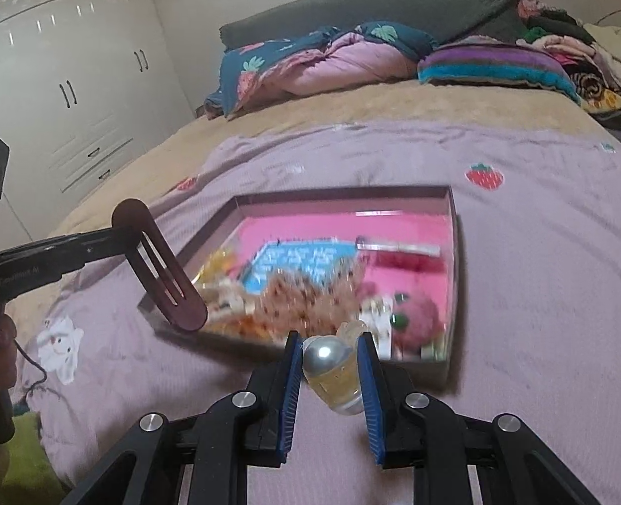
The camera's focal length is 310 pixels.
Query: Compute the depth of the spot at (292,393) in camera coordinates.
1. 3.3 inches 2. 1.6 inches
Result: 1
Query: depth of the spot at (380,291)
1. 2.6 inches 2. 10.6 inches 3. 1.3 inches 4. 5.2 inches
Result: 2
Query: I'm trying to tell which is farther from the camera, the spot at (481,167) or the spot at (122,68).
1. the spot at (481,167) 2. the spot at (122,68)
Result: 2
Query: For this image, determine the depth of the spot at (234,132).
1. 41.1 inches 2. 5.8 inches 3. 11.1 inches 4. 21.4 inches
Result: 1
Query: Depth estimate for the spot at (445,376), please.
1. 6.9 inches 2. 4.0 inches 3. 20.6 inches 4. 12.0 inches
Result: 1
